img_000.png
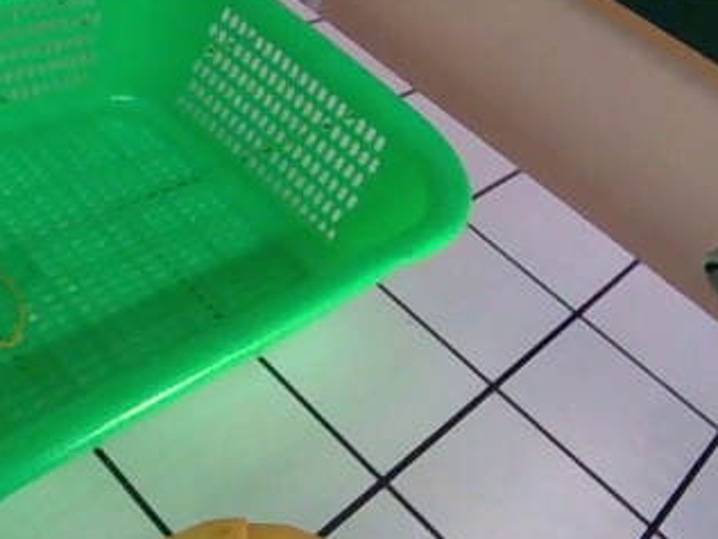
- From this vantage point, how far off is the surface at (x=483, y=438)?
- About 18.2 in from the camera.
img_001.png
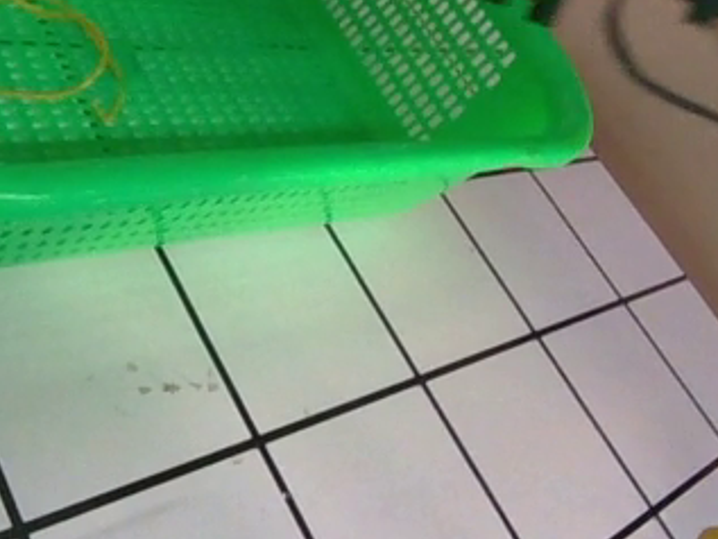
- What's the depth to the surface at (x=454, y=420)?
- The camera is 16.1 in from the surface at (x=454, y=420).
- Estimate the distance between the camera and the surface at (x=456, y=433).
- About 16.0 in from the camera.
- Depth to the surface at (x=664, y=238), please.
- Roughly 27.6 in from the viewpoint.
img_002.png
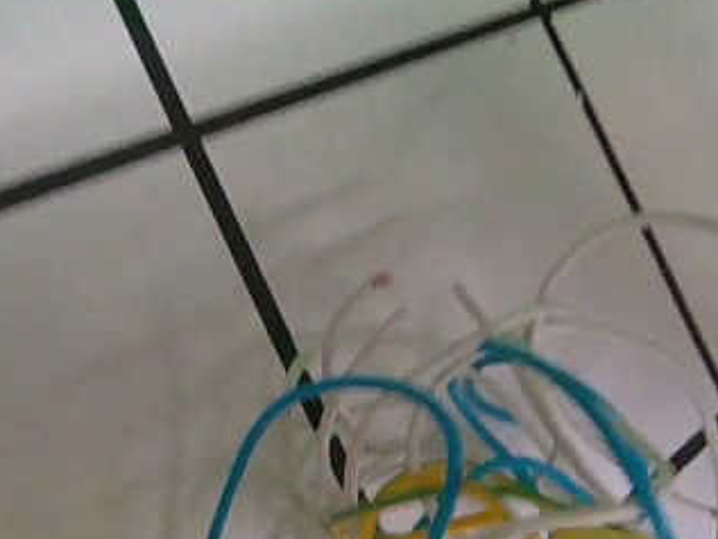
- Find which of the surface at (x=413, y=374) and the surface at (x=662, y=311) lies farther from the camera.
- It's the surface at (x=662, y=311).
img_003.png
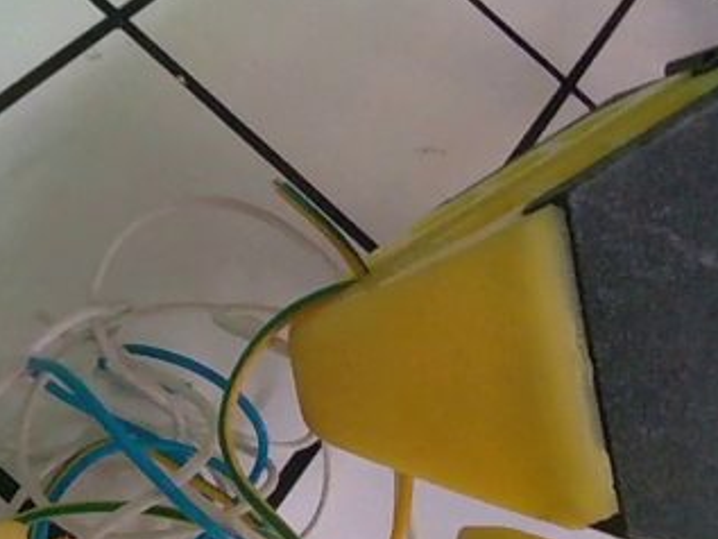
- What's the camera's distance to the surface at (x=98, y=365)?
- It's about 6.8 in away.
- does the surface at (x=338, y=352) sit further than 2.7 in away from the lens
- yes
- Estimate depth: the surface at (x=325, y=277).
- Roughly 8.3 in from the viewpoint.
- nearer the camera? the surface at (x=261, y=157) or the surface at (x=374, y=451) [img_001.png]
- The closer one is the surface at (x=261, y=157).
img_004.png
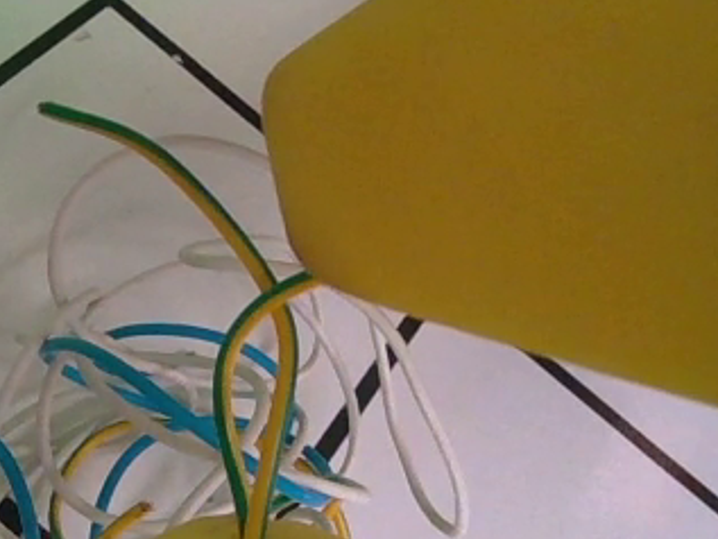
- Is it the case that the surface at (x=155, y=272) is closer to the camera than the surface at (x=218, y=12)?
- yes
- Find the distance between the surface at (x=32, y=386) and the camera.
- Its depth is about 6.1 in.
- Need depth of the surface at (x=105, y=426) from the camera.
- Approximately 6.1 in.
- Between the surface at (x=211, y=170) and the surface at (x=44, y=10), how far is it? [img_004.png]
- About 2.1 in, straight-line.
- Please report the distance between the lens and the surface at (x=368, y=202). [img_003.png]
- 8.9 in.
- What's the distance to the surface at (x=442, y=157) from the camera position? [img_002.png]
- Depth: 7.1 in.
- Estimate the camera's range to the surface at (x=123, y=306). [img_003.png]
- About 7.1 in from the camera.
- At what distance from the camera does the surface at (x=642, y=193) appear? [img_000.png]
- 27.1 in, roughly.
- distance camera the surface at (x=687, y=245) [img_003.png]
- The camera is 3.8 in from the surface at (x=687, y=245).
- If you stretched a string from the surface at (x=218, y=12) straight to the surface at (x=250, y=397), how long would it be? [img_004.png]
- 3.8 in or so.
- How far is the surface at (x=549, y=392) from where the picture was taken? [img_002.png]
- About 7.0 in.
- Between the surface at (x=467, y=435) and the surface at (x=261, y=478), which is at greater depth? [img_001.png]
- Looks like the surface at (x=467, y=435).
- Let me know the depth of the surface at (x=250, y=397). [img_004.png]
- It's about 6.6 in away.
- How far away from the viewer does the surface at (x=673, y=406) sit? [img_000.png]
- The camera is 21.2 in from the surface at (x=673, y=406).
